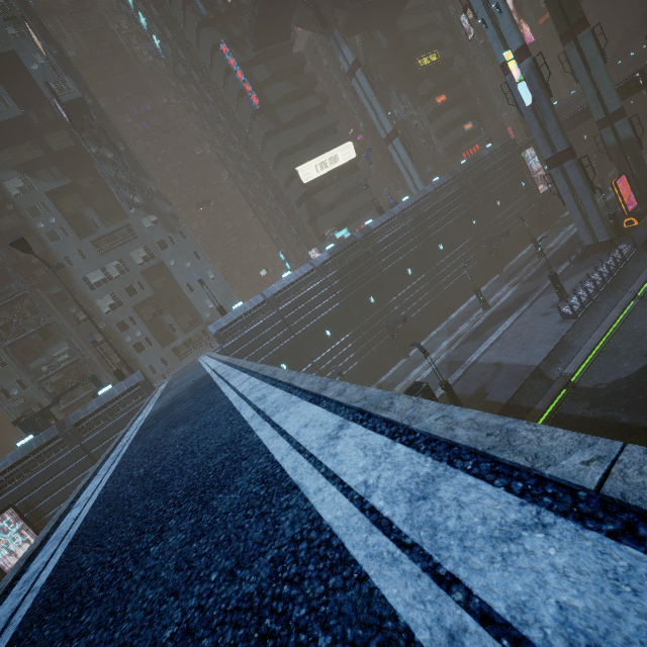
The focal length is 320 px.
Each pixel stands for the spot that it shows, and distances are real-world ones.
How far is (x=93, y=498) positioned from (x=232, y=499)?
474 centimetres

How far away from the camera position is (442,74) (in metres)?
53.2

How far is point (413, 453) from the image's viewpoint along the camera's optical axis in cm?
211

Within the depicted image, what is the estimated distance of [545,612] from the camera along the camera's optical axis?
1047 mm

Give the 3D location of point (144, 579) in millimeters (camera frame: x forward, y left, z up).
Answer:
(2564, 1422, -2032)

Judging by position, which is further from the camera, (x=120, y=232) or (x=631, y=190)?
(x=120, y=232)

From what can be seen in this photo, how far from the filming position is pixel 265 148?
45.9 m

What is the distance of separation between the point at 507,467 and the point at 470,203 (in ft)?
149

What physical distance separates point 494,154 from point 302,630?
54.0 metres

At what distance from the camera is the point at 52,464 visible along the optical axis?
22.9m

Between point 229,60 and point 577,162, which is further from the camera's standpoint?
point 229,60

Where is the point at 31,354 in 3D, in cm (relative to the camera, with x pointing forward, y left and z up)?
(3538, 3189, -337)

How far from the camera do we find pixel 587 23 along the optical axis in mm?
30219

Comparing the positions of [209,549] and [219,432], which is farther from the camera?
[219,432]

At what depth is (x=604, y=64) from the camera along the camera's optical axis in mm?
30906

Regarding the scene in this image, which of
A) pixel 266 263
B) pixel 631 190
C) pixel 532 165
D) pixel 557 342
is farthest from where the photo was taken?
pixel 266 263

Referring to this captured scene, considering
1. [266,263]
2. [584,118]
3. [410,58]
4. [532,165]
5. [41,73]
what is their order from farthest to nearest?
1. [266,263]
2. [410,58]
3. [532,165]
4. [584,118]
5. [41,73]

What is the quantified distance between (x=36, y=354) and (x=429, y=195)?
157ft

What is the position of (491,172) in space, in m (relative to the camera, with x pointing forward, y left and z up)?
(42.28, -22.00, 19.75)

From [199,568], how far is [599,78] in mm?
47720

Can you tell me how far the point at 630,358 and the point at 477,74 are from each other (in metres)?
61.3

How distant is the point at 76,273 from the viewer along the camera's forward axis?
3606 centimetres

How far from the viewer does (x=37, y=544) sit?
522 centimetres
